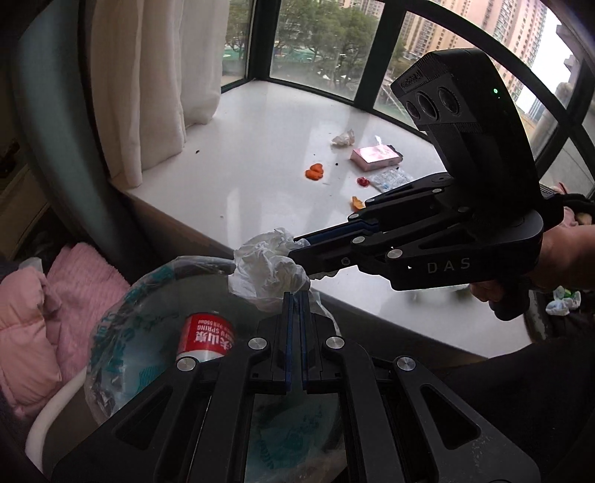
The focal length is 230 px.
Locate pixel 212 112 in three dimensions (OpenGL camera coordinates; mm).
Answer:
(-240, 373, -555)

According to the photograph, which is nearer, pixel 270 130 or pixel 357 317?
pixel 357 317

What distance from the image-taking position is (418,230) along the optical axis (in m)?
0.101

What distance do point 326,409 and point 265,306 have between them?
5.80 inches

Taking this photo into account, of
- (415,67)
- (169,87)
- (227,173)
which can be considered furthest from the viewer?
(227,173)

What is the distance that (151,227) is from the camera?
559 mm

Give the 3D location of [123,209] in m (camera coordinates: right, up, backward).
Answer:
(-0.470, 0.087, -0.491)

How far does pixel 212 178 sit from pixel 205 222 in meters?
0.115

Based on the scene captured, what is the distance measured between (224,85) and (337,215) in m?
0.732

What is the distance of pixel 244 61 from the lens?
730 millimetres

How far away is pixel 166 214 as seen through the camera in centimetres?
36.7

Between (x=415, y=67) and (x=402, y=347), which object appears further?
(x=402, y=347)

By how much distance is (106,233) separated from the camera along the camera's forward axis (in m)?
0.392

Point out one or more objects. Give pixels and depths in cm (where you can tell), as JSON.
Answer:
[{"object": "orange peel", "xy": [315, 172], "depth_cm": 48.7}, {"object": "small wrapper", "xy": [391, 178], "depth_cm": 52.3}, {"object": "pink box", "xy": [376, 157], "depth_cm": 52.7}, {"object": "tissue", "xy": [266, 266], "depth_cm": 13.8}, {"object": "red-labelled bottle", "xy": [206, 336], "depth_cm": 20.1}, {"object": "white window ledge", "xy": [260, 123]}]

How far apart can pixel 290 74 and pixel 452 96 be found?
3.233ft

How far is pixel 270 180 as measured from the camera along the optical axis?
1.484 feet

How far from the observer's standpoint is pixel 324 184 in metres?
0.473

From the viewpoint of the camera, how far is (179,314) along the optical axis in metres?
0.247
